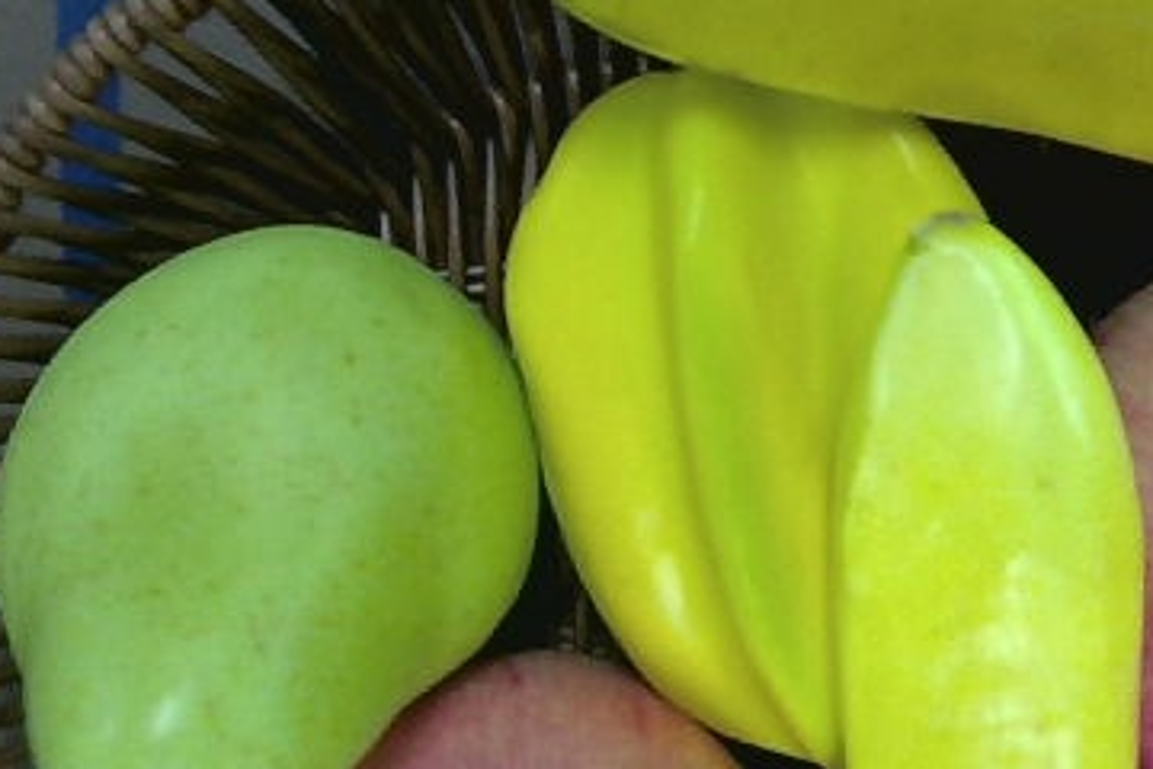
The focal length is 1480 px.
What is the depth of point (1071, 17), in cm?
16.9
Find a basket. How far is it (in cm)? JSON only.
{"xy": [334, 62], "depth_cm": 21.8}
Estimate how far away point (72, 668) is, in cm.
16.3
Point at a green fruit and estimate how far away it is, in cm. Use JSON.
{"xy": [270, 482], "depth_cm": 17.4}
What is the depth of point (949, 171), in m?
0.183
